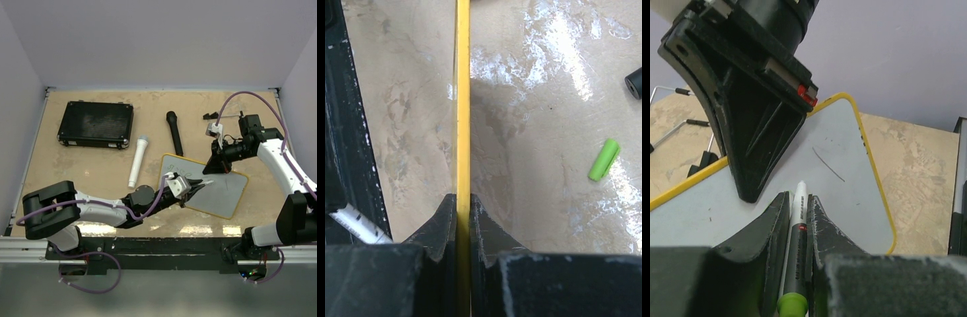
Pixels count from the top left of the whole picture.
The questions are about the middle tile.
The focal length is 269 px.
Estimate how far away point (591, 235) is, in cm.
26.2
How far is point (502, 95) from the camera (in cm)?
30.8
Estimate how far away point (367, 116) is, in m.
0.389
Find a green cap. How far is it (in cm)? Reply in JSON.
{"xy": [602, 159], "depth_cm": 25.5}
